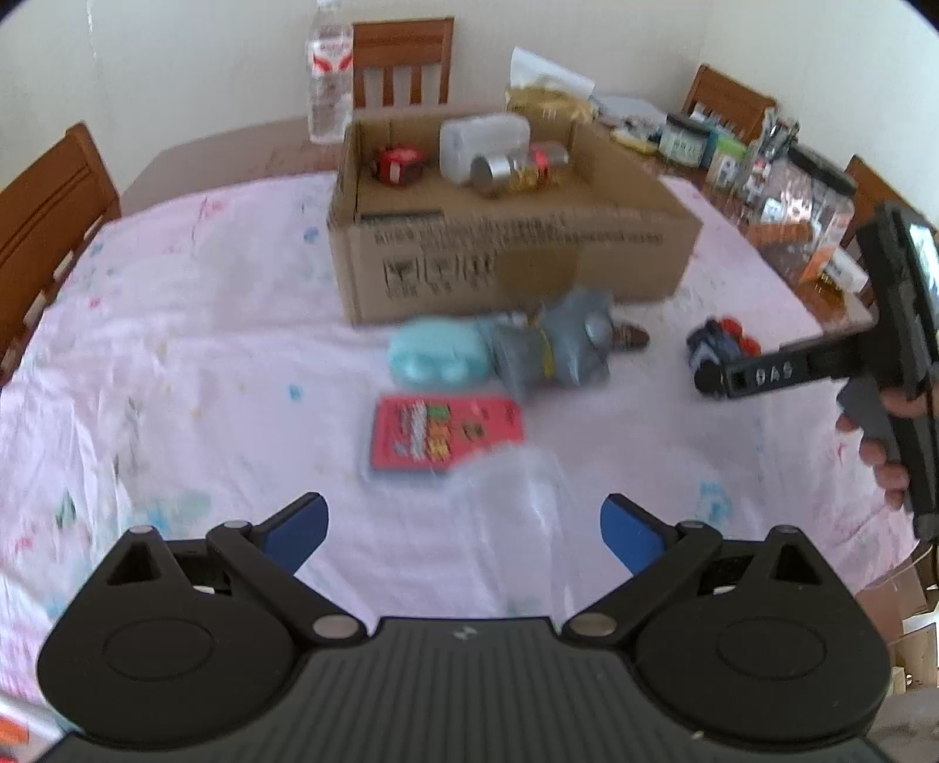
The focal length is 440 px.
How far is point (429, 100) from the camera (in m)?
1.098
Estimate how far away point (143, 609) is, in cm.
5.2
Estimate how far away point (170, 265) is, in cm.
31.5
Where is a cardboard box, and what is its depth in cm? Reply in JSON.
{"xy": [438, 247], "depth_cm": 24.2}
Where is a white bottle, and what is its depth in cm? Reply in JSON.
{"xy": [330, 35], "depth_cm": 38.1}
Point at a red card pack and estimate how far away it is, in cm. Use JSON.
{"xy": [418, 433], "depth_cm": 22.3}
